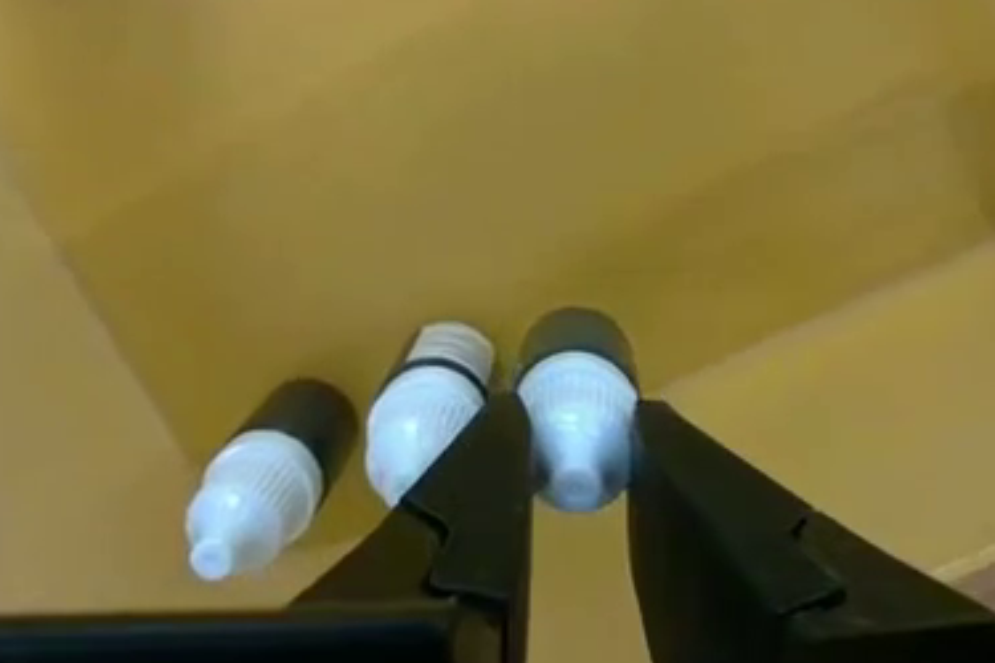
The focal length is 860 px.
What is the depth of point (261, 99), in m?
0.149
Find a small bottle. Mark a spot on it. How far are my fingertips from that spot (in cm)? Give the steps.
Where the fingertips would meet: pixel (598, 446), depth ≈ 11.0 cm
Small bottle: pixel (574, 401), depth ≈ 10.1 cm
Forward = object depth − fingertip depth = 10.1 − 11.0 = -0.9 cm
Right of the fingertips ≈ -0.4 cm
Down from the fingertips ≈ -0.7 cm
Total distance = √(forward² + right² + down²) = √((-0.9)² + (-0.4)² + (-0.7)²) = 1.2 cm
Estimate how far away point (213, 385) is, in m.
0.161
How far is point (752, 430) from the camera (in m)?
0.158
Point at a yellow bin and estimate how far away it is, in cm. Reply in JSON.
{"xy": [539, 128], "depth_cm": 14.8}
